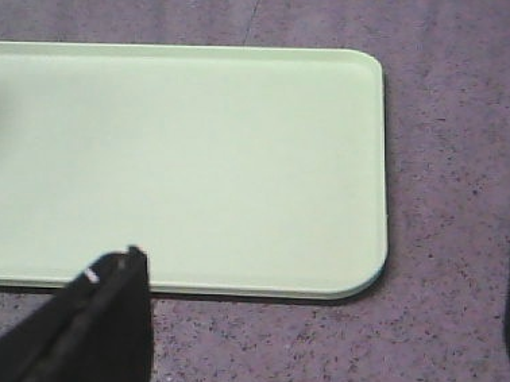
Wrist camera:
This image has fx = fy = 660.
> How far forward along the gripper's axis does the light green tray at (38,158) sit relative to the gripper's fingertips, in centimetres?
32.7 centimetres
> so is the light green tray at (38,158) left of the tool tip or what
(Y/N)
Y
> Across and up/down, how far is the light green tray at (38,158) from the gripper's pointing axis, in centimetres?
left: 19.7 centimetres; down: 12.3 centimetres
